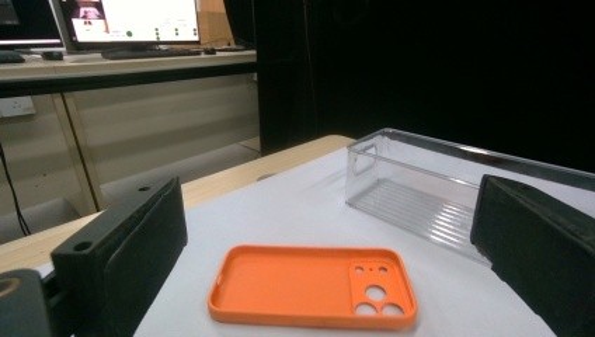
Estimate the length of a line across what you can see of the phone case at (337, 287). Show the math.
True span ≈ 15.3 cm
Edges: (214, 284), (412, 289)
Span in pixels = √((412 − 214)² + (289 − 284)²) = 198 px
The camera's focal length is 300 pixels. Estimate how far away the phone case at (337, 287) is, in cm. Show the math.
Distance from the camera = focal length × true span / span in pixels = 300 × 15.3 / 198 = 23.2 cm
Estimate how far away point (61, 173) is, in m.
1.153
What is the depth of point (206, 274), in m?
0.254
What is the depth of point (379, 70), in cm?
110.4
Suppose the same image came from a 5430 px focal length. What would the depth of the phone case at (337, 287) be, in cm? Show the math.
Distance from the camera = focal length × true span / span in pixels = 5430 × 15.3 / 198 = 419.6 cm
